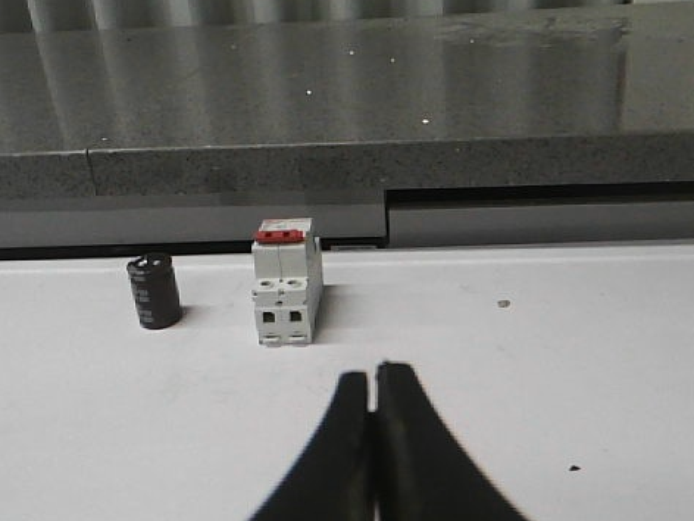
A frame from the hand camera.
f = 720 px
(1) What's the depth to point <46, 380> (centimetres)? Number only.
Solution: 47.6
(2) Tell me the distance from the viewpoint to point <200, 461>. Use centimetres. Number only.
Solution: 39.7
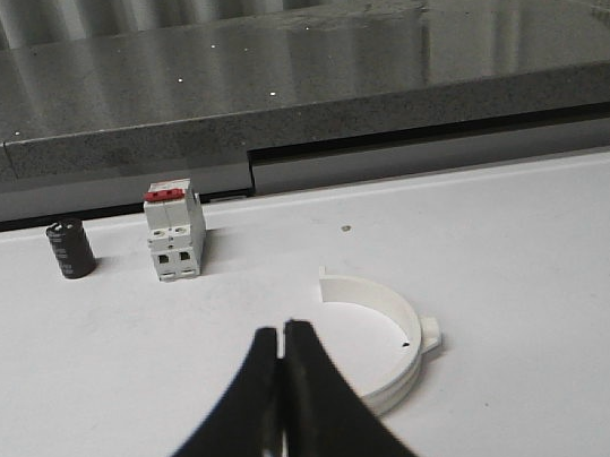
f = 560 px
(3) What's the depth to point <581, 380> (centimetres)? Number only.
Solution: 33.7
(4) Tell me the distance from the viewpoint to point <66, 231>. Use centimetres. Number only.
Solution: 47.1
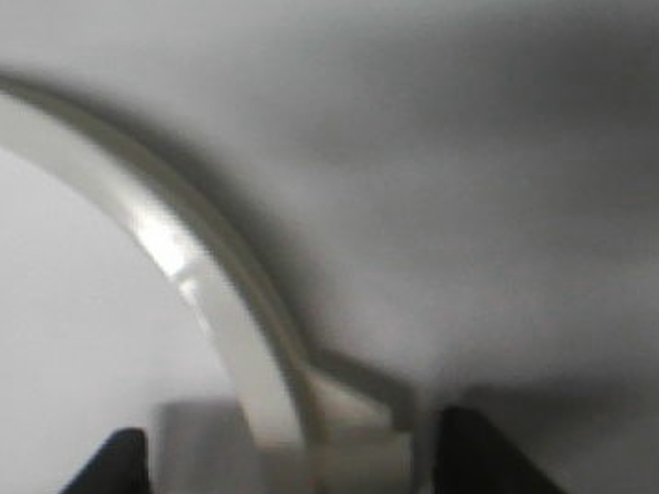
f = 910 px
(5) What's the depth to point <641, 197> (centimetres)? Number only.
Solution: 11.9
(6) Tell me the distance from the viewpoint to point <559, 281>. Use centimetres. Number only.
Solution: 12.1
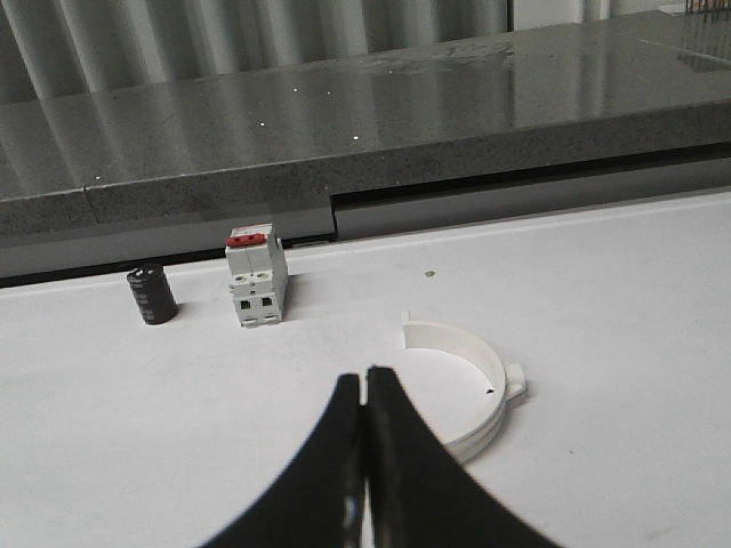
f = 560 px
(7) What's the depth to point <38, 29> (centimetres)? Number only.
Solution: 101.1
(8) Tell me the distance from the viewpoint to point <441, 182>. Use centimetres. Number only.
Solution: 59.3
